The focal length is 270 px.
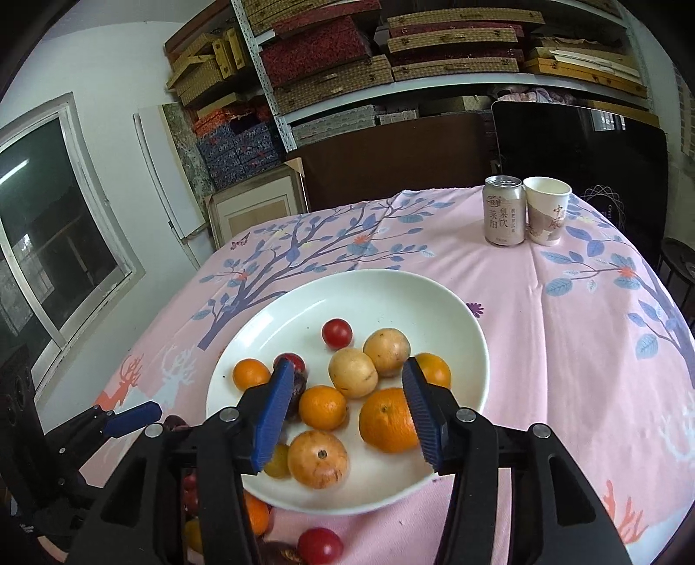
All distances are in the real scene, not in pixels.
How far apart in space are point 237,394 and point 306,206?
105.5 cm

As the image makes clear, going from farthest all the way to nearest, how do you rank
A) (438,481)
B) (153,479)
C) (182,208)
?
(182,208) → (438,481) → (153,479)

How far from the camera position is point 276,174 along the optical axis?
3.787 ft

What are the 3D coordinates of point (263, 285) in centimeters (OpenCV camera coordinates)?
(-14.1, -1.9, 42.6)

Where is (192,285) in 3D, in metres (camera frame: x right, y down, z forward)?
(-0.347, -0.024, 0.519)

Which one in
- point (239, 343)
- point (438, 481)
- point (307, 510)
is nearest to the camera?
point (307, 510)

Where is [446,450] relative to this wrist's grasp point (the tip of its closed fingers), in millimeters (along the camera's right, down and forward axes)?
(28, 9, -63)

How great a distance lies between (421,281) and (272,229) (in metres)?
0.45

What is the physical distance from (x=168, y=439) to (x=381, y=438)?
0.429ft

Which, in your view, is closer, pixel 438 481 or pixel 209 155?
pixel 438 481

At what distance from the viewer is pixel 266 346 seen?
28.9cm

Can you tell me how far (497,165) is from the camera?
873mm

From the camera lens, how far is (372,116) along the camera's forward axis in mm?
973

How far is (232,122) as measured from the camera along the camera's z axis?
3.851 ft

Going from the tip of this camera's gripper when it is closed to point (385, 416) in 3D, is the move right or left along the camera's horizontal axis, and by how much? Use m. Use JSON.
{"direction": "right", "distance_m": 0.021}

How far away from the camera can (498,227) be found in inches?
12.53

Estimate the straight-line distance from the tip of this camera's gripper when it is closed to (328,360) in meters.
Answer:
0.14

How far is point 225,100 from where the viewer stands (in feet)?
3.62

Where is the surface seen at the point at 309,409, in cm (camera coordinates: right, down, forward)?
(-3.0, 8.3, 18.4)

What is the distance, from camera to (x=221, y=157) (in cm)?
128.5

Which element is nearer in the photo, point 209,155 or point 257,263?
point 257,263

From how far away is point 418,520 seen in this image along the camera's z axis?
0.13m

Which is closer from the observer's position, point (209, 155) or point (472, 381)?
point (472, 381)

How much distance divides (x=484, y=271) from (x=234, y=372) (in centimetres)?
30.4

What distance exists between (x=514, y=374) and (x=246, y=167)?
153.6cm

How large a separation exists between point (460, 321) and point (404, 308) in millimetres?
69

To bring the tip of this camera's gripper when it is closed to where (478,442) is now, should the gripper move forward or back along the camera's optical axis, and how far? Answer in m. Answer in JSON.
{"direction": "back", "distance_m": 0.067}
